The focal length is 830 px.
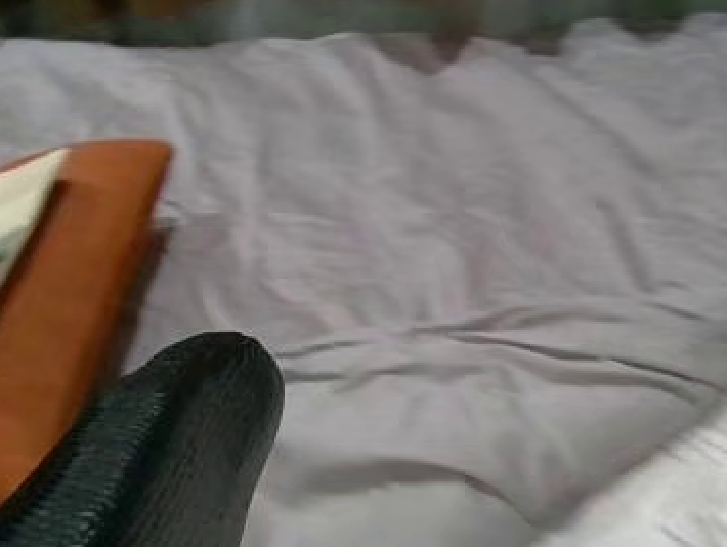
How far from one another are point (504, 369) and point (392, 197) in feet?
1.061

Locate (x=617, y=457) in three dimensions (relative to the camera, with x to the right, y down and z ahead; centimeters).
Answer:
(14.4, 10.5, 45.6)

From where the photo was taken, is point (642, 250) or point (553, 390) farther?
point (642, 250)

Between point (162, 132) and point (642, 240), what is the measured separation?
581 millimetres

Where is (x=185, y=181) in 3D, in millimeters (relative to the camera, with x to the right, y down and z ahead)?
(-179, -93, 876)

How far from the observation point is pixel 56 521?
0.064m

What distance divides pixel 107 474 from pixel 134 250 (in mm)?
588

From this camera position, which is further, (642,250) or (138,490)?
(642,250)

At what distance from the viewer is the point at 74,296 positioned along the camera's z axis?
0.533 metres

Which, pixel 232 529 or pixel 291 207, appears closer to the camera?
pixel 232 529

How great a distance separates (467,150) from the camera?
0.847 m

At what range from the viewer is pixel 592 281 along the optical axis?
1.984 ft

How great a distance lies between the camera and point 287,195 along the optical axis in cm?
82.9

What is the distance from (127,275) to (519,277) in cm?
28.5

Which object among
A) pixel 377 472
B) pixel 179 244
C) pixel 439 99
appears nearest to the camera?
pixel 377 472

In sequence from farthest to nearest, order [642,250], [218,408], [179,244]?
[179,244]
[642,250]
[218,408]

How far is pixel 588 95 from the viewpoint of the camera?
899 mm

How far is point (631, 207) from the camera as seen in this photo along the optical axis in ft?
2.209

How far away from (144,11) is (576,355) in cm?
86.0

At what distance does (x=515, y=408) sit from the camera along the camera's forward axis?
18.08 inches

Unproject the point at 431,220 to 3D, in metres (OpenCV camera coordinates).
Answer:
(0.060, -0.046, 0.732)

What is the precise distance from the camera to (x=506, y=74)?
989mm

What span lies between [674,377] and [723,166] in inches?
12.14
